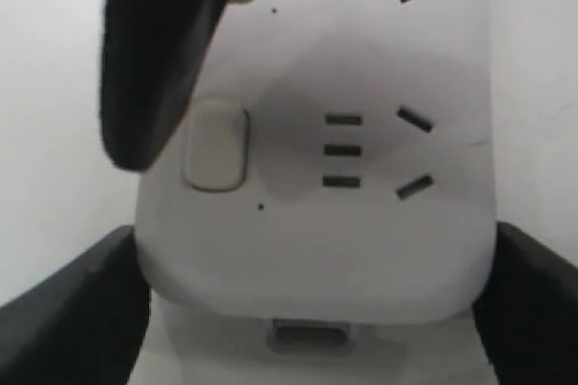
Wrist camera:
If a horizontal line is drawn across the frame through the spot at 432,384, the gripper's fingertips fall above it.
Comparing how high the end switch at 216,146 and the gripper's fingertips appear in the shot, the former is higher.
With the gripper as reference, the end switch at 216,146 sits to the left.
